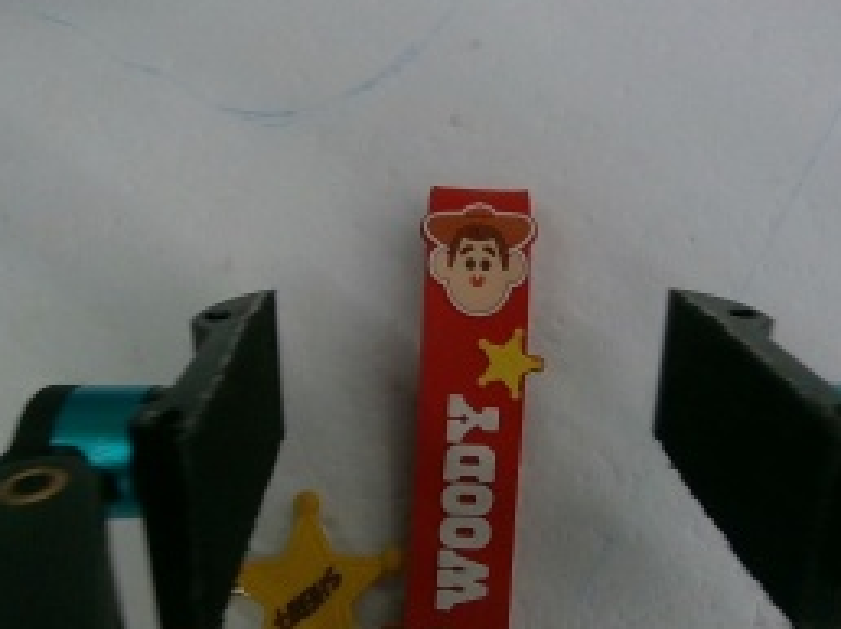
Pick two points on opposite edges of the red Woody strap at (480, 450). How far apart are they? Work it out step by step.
True span ~ 1.5 cm
Opposite edges: (420, 444), (520, 455)
Span in the image = sqrt((520 - 420)**2 + (455 - 444)**2) = 101 px
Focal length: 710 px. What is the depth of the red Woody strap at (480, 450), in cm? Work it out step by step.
Distance = focal length * true span / span in the image = 710 * 1.5 / 101 = 10.5 cm
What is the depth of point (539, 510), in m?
0.116
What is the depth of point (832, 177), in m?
0.125
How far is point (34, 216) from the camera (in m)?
0.126
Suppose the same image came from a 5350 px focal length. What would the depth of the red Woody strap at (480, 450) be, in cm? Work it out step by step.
Distance = focal length * true span / span in the image = 5350 * 1.5 / 101 = 79.5 cm
